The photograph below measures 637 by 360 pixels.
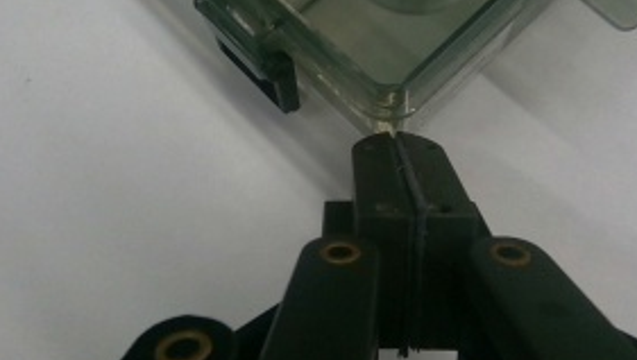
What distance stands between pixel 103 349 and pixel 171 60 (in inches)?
2.95

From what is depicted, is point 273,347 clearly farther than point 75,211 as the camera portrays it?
No

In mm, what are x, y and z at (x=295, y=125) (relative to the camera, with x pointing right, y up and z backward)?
(-6, 14, -127)

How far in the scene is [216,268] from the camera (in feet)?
0.396

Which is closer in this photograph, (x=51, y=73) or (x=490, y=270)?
(x=490, y=270)

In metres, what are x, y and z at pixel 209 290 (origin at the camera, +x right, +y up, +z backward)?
(-0.025, -0.026, -0.119)

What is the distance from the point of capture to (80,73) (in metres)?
0.139

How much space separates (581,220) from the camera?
0.367 feet

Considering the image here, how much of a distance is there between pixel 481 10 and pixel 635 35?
0.220ft

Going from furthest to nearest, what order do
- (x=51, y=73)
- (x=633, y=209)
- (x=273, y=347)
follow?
(x=51, y=73) → (x=633, y=209) → (x=273, y=347)

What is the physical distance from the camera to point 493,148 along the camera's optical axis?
0.389 feet

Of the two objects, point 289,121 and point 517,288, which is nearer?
point 517,288

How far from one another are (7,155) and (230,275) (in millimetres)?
70

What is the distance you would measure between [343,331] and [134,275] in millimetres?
81

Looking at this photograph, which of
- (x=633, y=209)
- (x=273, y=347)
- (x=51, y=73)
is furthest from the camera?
(x=51, y=73)

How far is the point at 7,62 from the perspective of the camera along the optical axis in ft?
0.468

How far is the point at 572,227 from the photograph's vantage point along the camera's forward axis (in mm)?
112

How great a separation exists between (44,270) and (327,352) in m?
0.099

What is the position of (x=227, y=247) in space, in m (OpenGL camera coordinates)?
(-0.022, -0.016, -0.122)

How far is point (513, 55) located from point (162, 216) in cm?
9.8

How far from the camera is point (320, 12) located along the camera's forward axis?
0.434 feet

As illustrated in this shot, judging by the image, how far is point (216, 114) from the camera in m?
0.131

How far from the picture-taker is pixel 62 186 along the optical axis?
5.16 inches
